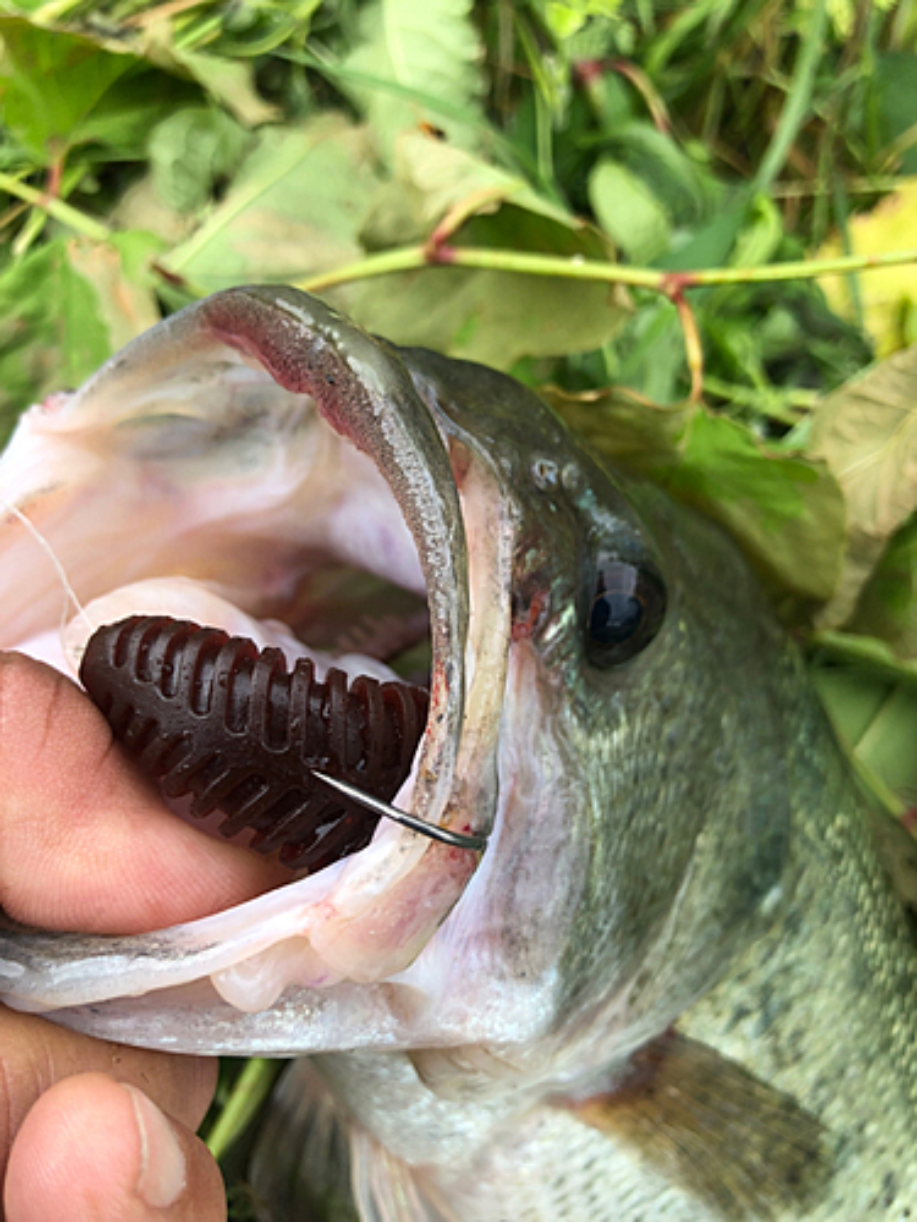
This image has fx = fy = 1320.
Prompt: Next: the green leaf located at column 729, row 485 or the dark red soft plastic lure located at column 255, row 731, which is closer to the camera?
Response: The dark red soft plastic lure.

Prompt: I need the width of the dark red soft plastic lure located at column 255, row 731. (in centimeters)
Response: Best guess: 2.2 centimeters.

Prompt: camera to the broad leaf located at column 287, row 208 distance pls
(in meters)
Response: About 0.247 meters from the camera.

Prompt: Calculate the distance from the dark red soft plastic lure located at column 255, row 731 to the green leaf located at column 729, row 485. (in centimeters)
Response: Roughly 10.3 centimeters.

